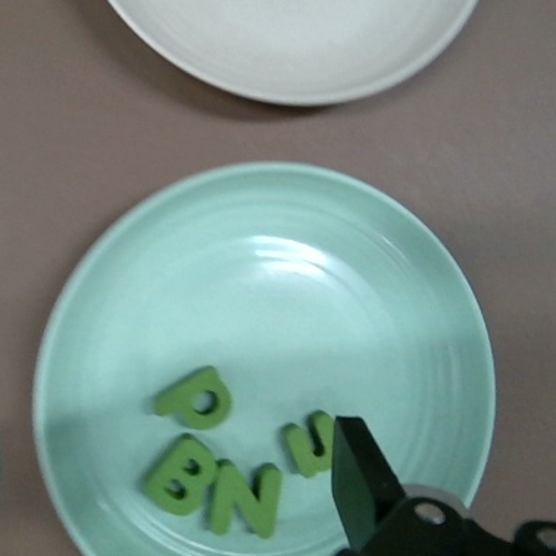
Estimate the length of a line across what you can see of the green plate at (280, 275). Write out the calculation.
True size ≈ 19.7 cm
Edge pixels: (37, 368), (492, 368)
Apparent size = 492 - 37 = 455 px
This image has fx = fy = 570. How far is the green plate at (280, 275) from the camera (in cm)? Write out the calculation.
Depth = focal length * true size / apparent size = 570 * 19.7 / 455 = 24.7 cm
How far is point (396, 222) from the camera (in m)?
0.253
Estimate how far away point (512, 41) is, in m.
0.289
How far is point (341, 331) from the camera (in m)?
0.263
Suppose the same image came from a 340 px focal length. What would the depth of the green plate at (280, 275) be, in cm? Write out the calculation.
Depth = focal length * true size / apparent size = 340 * 19.7 / 455 = 14.7 cm
